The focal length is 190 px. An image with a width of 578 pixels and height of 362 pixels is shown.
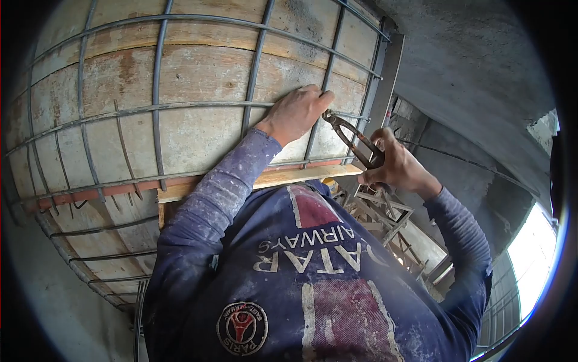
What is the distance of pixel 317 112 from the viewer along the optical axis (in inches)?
11.41

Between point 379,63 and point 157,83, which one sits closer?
point 157,83

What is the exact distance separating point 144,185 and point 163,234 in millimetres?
118

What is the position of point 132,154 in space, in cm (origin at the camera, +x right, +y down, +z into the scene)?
(-25.6, -3.9, 23.5)

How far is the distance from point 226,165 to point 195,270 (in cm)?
16.3

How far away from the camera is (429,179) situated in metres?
0.239

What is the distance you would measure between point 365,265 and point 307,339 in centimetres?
11.8

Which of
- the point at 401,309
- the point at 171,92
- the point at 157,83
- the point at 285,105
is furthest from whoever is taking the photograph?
the point at 285,105

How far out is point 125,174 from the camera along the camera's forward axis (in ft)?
0.791

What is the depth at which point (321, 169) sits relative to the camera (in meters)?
0.503

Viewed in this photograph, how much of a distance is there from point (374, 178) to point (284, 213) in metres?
0.178

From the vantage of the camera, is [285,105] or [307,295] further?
[285,105]

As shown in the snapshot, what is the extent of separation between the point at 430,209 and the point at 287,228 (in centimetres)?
26.6

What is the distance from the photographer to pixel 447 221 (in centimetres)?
21.6

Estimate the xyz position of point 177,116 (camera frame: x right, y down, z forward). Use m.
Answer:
(-0.170, -0.099, 0.253)

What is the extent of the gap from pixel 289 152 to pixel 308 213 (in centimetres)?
17.4

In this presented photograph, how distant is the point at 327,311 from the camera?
130 millimetres

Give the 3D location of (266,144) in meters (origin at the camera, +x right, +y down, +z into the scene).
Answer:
(-0.024, -0.053, 0.290)

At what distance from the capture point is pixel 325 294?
15.3 centimetres

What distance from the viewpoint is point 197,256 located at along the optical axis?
0.223 m

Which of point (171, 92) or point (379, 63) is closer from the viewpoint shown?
point (171, 92)

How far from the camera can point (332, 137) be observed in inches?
18.86

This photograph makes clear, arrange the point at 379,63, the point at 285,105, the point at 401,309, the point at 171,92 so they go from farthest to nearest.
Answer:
the point at 379,63 → the point at 285,105 → the point at 171,92 → the point at 401,309
